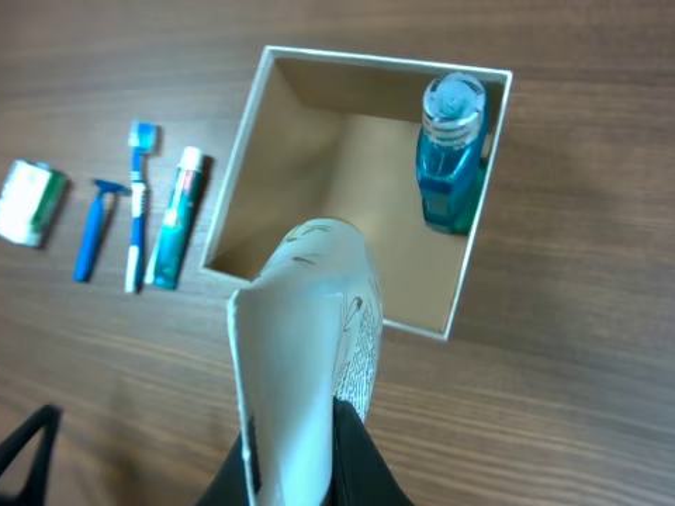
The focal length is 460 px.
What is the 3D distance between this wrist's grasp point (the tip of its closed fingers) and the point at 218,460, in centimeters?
37.7

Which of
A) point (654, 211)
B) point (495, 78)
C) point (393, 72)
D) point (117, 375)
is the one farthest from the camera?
point (117, 375)

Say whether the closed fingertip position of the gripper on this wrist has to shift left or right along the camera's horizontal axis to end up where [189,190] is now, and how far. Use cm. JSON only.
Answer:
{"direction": "left", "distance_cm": 14.3}

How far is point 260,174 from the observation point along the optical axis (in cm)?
38.8

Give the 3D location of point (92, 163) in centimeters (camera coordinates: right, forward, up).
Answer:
(-27.9, 50.2, 10.1)

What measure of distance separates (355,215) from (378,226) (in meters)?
0.025

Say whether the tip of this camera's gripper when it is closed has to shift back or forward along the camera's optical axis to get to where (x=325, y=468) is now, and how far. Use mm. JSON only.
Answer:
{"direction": "back", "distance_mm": 22}

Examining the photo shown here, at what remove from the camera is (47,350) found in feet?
1.568

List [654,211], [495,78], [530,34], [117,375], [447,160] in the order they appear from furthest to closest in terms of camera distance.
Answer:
[117,375] → [530,34] → [654,211] → [495,78] → [447,160]

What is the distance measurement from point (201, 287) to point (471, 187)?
0.276 m

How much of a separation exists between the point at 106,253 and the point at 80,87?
209 mm

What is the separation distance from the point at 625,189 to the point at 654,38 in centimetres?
13.3

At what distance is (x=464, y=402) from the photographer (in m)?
0.382

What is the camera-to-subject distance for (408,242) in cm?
40.9

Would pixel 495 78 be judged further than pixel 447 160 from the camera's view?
Yes

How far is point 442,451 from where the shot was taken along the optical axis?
1.247 ft

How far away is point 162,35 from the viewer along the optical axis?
1.666 feet

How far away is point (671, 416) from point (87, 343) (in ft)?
1.729

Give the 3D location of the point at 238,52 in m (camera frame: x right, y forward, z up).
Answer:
(-0.107, 0.482, 0.215)

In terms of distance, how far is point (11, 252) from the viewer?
50.8 cm

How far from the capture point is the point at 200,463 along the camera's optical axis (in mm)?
423

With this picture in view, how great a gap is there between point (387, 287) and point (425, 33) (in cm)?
24.6

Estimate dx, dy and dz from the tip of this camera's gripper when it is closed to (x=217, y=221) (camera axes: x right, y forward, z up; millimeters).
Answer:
(-87, 251, 59)

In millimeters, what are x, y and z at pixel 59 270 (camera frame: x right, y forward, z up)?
(-309, 490, -20)

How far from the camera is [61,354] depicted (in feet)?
1.553

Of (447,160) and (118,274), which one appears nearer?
(447,160)

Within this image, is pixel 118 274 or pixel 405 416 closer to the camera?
pixel 405 416
